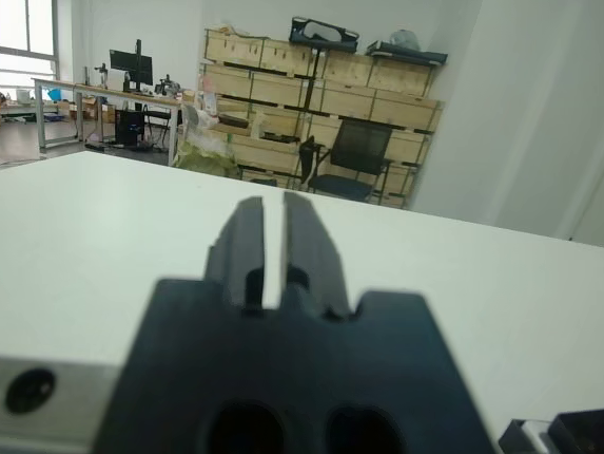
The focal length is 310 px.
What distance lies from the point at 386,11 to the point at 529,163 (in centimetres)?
185.9

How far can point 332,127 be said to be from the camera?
305.2cm

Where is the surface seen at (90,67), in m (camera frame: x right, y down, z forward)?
(-2.956, -2.240, 4.067)

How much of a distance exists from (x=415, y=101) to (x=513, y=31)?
0.77 m

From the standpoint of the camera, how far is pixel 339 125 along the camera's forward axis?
299.6cm

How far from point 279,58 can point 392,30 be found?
1.10 meters

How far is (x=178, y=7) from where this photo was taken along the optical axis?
3694 mm

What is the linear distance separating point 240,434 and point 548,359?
1.197 ft

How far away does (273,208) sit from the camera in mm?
551

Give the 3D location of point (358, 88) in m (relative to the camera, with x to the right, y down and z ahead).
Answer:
(0.522, -1.283, 2.941)

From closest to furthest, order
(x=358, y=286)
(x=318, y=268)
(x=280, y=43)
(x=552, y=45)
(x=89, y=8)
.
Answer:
1. (x=318, y=268)
2. (x=358, y=286)
3. (x=552, y=45)
4. (x=280, y=43)
5. (x=89, y=8)

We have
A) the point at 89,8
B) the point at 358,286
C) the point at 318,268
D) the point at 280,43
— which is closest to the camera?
the point at 318,268

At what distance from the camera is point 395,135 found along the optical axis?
285.1 centimetres

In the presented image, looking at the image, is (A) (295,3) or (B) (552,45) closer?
(B) (552,45)

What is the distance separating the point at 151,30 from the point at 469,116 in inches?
150.68

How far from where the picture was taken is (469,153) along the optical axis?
106.22 inches

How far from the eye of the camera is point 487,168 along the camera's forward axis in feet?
8.74

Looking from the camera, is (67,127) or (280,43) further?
(67,127)

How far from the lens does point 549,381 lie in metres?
0.28

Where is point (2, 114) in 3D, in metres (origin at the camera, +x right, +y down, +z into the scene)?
(-3.884, -1.467, 3.629)

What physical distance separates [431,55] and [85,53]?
4.38m

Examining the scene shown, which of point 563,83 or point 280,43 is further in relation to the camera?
point 280,43

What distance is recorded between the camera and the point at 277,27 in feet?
9.97
